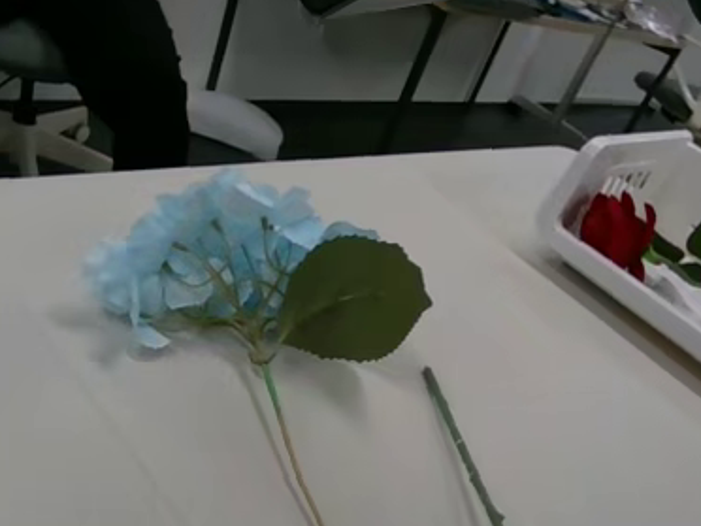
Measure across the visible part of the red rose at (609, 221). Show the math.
Actual size ~ 6.5 cm
Endpoints: (588, 209), (648, 244)
Size in pixels = sqrt((648 - 588)**2 + (244 - 209)**2) = 69 px
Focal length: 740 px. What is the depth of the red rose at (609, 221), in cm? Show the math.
Depth = focal length * actual size / size in pixels = 740 * 6.5 / 69 = 69.7 cm
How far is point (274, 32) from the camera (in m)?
2.500
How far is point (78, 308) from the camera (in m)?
0.444
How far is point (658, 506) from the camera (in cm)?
49.4
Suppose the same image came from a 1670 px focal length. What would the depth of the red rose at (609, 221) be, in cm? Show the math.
Depth = focal length * actual size / size in pixels = 1670 * 6.5 / 69 = 157.3 cm
